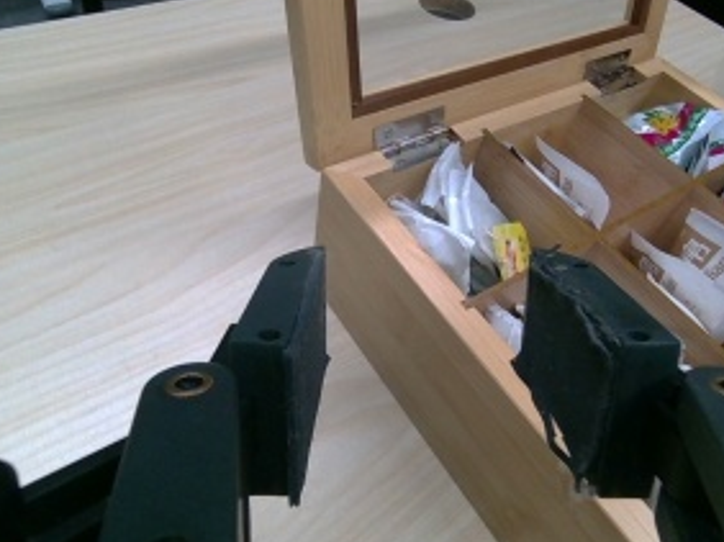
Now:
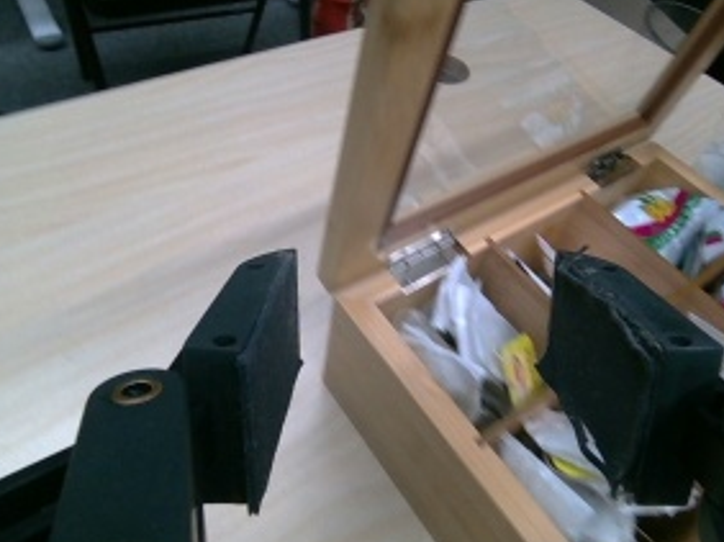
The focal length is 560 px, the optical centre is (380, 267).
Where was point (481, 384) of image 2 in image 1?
[471, 257]
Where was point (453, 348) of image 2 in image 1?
[443, 221]
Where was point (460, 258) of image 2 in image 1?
[453, 144]
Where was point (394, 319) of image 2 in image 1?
[383, 193]
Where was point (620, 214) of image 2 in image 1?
[625, 122]
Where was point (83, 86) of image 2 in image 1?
hidden
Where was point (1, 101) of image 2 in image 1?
hidden
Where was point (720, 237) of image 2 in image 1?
out of view
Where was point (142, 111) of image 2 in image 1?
[141, 30]
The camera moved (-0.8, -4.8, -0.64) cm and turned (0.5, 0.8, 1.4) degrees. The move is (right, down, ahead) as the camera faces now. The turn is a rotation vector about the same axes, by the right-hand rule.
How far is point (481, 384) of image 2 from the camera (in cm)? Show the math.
Match in image 1: (471, 257)
Lens distortion: small
Without the rotation = (471, 257) rotated by (-0.5, -0.8, -1.4) degrees = (463, 260)
Parallax in y = 260 - 384 = -124 px
Pixels from centre = 260 - 267 = -7 px
Depth = (focal length × move down - pixels from centre × move ahead) / parallax = (560 × (-4.8) - (-7) × (-0.64)) / (-124) = (-2688 - 4.48) / (-124) = -2692.48 / (-124) = 21.7 cm
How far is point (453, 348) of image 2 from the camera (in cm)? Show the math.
Match in image 1: (443, 221)
Lens distortion: small
Without the rotation = (443, 221) rotated by (-0.5, -0.8, -1.4) degrees = (434, 225)
Parallax in y = 225 - 348 = -123 px
Pixels from centre = 225 - 267 = -42 px
Depth = (focal length × move down - pixels from centre × move ahead) / parallax = (560 × (-4.8) - (-42) × (-0.64)) / (-123) = (-2688 - 26.88) / (-123) = -2714.88 / (-123) = 22.1 cm
